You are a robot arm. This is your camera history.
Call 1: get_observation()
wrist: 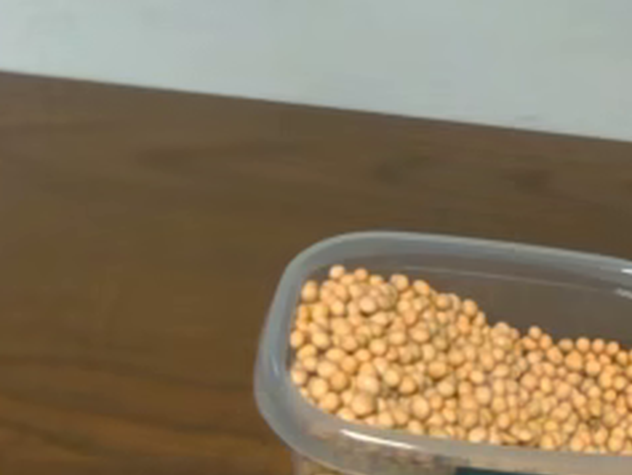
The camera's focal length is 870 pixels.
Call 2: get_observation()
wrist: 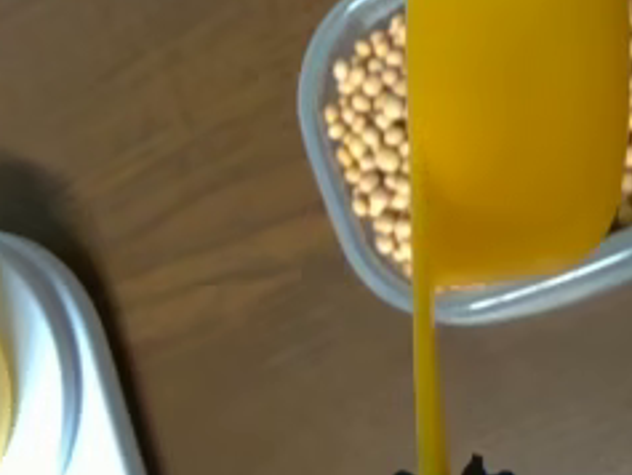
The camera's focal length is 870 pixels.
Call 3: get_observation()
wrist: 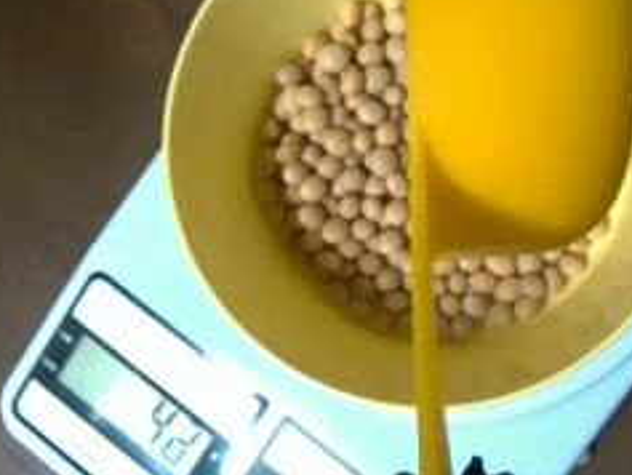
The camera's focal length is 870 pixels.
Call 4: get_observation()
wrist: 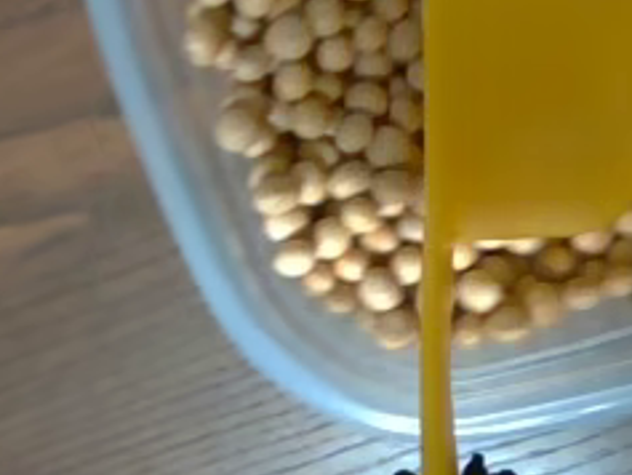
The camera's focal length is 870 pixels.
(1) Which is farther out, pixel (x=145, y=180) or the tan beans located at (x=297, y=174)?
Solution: Pixel (x=145, y=180)
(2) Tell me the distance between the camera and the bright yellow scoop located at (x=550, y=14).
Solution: 10.4 cm
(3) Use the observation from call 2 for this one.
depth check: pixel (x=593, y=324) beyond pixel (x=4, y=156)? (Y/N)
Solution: N
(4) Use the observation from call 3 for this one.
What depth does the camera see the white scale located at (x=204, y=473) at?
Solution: 26.2 cm
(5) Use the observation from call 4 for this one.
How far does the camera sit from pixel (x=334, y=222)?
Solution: 14.1 cm
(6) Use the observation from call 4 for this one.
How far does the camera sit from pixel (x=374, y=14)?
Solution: 13.7 cm
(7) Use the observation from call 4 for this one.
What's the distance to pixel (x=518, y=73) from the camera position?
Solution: 10.4 cm
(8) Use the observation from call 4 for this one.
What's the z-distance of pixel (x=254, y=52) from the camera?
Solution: 13.9 cm
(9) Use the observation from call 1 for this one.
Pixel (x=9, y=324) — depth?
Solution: 39.7 cm
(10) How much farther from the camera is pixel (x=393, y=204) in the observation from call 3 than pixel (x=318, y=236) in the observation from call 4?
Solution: 8.1 cm
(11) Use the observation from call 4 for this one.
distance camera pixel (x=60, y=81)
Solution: 21.2 cm
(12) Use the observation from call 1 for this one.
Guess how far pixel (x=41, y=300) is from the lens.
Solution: 41.3 cm
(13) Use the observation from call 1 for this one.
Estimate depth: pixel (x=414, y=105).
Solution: 61.2 cm
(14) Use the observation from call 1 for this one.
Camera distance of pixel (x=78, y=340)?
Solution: 38.8 cm
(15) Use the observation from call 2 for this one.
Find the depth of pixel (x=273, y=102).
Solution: 38.1 cm
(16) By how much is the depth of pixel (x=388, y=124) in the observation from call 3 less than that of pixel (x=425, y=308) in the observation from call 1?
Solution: 8.5 cm
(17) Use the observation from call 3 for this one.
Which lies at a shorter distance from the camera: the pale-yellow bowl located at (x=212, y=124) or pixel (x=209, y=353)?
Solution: The pale-yellow bowl located at (x=212, y=124)
